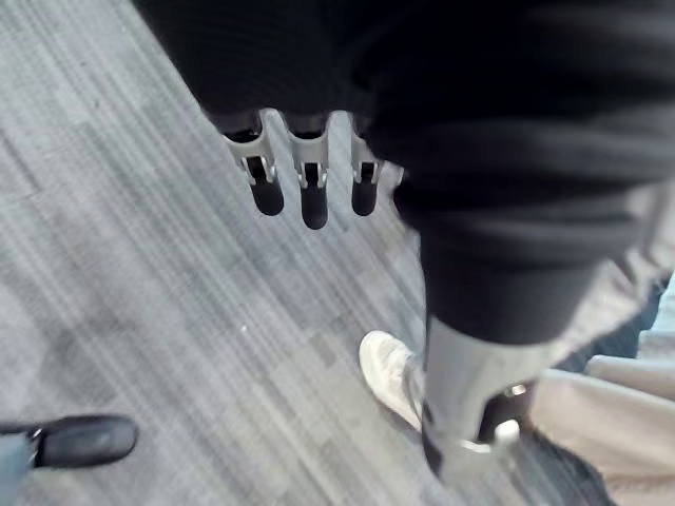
Compute the depth of the white shoe at (391, 380) in camera coordinates. No need to be exact.
Answer: about 627 millimetres
how far is it the white shoe at (391, 380) to the spot at (270, 306)
No need to be exact.
Answer: about 279 millimetres
Which is nearer to the camera, would you say: the spot at (288, 30) or the spot at (188, 302)?
Answer: the spot at (288, 30)
